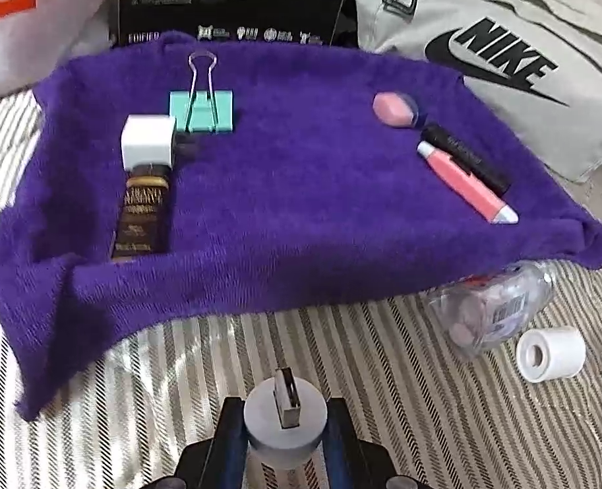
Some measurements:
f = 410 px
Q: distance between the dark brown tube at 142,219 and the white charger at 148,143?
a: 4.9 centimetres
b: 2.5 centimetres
a
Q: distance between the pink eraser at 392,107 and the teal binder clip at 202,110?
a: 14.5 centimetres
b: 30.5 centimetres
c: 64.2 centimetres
a
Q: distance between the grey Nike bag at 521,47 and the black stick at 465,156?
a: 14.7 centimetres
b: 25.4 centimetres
a
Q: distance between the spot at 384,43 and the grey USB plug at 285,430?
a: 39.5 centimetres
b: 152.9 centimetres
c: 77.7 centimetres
a
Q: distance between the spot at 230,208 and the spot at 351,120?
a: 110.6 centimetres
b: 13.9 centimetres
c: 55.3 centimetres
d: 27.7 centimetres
b
